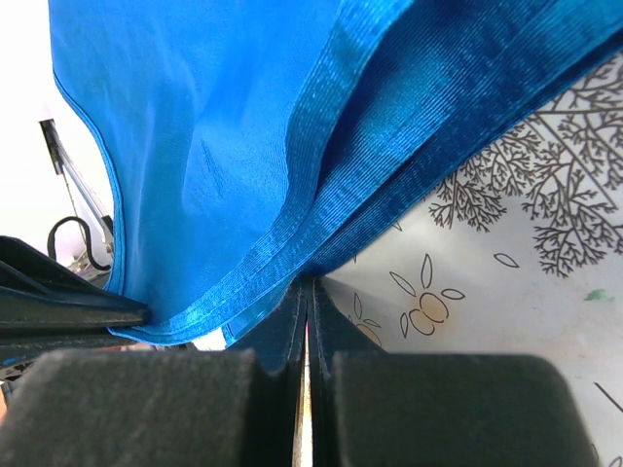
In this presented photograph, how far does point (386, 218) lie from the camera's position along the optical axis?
4.30 inches

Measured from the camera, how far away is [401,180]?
100mm

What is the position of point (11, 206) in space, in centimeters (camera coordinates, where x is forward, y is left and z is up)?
(58.7, 46.7, 4.8)

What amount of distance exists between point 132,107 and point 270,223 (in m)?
0.124

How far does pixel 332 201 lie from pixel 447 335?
5.1 centimetres

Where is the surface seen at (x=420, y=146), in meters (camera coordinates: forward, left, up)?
(0.092, -0.026, 0.022)

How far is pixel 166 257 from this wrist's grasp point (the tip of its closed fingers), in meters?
0.088

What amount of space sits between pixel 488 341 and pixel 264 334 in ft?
0.192

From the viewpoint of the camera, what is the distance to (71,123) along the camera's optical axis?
415 mm

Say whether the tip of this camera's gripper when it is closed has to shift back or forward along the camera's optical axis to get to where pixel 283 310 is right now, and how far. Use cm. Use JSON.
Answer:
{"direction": "back", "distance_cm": 4.2}

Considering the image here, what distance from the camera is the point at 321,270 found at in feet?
0.453

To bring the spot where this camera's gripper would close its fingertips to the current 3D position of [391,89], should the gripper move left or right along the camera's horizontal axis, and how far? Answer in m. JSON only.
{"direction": "right", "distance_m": 0.020}

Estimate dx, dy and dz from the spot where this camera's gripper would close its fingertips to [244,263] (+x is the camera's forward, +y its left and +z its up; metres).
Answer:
(0.002, 0.025, 0.009)

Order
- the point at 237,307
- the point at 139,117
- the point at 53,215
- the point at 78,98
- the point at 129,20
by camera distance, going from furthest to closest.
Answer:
1. the point at 53,215
2. the point at 78,98
3. the point at 139,117
4. the point at 129,20
5. the point at 237,307

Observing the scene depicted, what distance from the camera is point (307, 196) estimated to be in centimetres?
11.9

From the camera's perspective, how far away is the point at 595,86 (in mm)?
65

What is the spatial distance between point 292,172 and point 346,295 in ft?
0.163

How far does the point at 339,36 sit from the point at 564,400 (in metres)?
0.085

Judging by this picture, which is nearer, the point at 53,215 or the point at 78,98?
the point at 78,98

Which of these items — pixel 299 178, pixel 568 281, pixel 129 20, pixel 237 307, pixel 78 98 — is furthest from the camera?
pixel 78 98

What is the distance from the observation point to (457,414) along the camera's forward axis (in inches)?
1.20

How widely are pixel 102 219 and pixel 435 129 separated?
1.544ft

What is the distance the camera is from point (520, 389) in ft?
0.104

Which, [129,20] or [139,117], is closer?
[129,20]

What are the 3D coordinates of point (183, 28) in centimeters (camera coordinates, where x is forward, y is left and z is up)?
(15.0, 5.1, 8.3)

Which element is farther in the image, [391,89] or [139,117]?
[139,117]

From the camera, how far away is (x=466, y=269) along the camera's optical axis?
9.7cm
